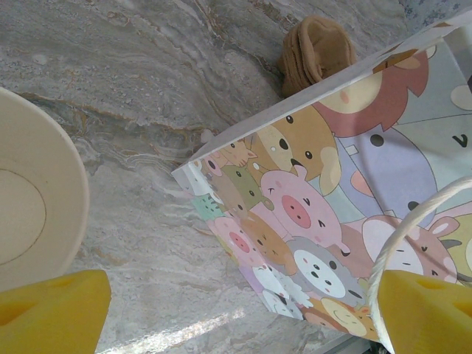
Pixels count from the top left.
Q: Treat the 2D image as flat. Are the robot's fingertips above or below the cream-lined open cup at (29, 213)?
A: The robot's fingertips appear below the cream-lined open cup at (29, 213) in the 2D image.
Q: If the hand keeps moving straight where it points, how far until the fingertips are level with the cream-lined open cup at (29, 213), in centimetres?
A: Around 8.6 cm to go.
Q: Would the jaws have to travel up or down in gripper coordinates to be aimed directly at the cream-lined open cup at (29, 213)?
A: Shift down.
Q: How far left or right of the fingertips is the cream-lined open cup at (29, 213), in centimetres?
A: Best guess: 13.8 cm left.
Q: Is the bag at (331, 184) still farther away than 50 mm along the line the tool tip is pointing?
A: Yes
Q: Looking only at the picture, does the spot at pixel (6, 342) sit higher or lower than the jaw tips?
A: In the picture, the spot at pixel (6, 342) appears lower than the jaw tips.
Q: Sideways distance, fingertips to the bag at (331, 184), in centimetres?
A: Maybe 4.8 cm right.
